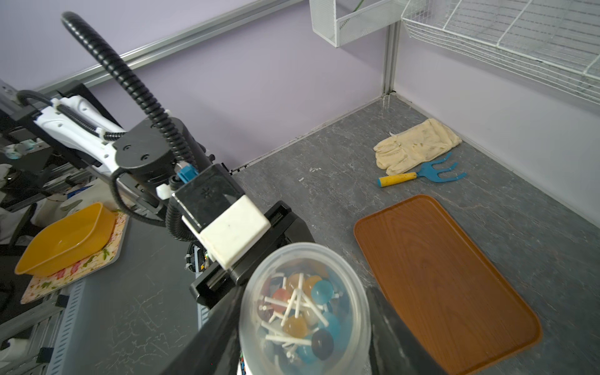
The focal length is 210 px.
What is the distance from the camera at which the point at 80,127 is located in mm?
277

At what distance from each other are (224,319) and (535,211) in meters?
0.68

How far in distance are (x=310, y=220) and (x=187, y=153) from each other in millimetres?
461

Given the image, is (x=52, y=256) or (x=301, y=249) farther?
(x=52, y=256)

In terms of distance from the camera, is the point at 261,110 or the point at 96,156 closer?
the point at 96,156

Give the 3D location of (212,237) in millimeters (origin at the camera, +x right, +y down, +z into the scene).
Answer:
(-48, 27, 112)

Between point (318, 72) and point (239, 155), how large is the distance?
38.9cm

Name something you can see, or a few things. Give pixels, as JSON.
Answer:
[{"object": "candies", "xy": [300, 321]}]

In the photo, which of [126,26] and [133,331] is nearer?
[126,26]

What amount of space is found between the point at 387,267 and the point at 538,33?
0.52 metres

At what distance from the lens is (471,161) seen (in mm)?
577

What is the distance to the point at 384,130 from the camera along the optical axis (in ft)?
2.36

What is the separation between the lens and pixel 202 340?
64 millimetres

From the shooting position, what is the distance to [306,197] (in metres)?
0.63

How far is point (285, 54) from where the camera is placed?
63.8 cm

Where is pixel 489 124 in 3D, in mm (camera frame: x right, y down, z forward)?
(502, -144, 560)

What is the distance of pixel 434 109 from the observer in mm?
705

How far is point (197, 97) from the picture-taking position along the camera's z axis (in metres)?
0.61
